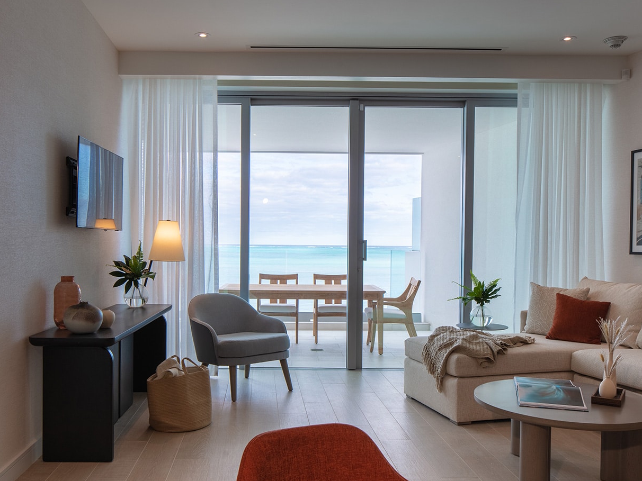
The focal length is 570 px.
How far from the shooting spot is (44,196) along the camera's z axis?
3149 millimetres

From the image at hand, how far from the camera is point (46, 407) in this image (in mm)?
2953

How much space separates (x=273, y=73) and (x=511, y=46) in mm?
1986

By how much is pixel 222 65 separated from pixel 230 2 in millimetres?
1043

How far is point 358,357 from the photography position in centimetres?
537

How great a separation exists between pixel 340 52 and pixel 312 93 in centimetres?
65

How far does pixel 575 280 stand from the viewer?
5.10m

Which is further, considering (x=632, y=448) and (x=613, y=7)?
(x=613, y=7)

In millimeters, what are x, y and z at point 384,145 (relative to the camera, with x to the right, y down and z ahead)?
(607, -915, 5468)

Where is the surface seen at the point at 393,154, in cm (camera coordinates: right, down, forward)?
(69, -83, 547)

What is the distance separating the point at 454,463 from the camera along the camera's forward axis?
3.02 metres

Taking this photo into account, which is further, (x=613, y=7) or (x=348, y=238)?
(x=348, y=238)

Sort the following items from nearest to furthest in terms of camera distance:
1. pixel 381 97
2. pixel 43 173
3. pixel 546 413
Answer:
pixel 546 413, pixel 43 173, pixel 381 97

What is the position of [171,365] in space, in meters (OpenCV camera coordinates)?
(-0.98, 0.83, 3.72)

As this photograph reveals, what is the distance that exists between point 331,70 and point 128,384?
9.79ft

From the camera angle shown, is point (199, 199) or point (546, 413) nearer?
point (546, 413)

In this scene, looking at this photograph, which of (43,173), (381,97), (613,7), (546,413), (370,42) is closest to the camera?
(546,413)

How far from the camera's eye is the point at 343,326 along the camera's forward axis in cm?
544

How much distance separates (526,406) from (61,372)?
2.37m

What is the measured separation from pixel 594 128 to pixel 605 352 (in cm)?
240

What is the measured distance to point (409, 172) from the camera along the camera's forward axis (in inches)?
216

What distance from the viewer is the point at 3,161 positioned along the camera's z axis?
105 inches

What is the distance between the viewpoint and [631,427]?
8.21ft
